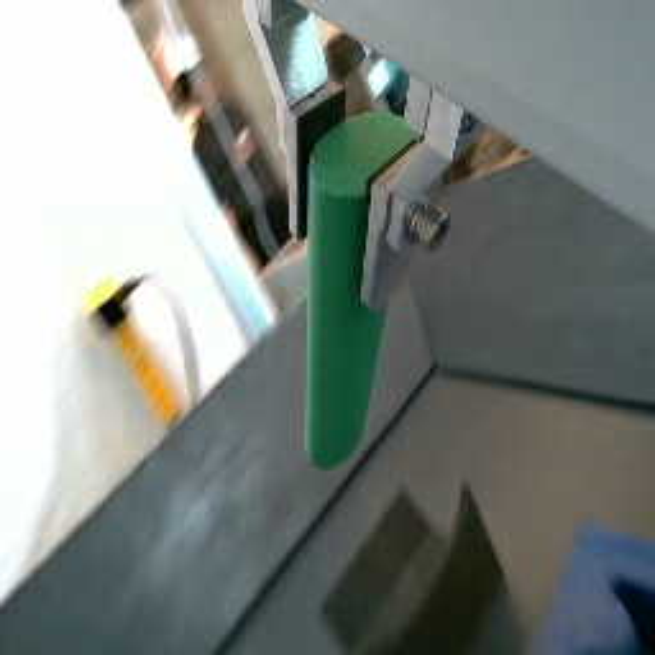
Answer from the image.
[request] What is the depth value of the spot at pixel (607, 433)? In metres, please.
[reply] Its depth is about 0.356 metres.
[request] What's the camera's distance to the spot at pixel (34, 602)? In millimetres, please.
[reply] Around 461 millimetres.
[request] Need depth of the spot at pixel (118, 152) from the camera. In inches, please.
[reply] That's 23.5 inches.
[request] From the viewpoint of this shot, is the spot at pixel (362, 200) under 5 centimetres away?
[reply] Nope.
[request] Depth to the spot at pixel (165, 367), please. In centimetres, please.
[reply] Roughly 63.3 centimetres from the viewpoint.
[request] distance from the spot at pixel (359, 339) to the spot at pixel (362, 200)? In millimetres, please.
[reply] Roughly 50 millimetres in a straight line.
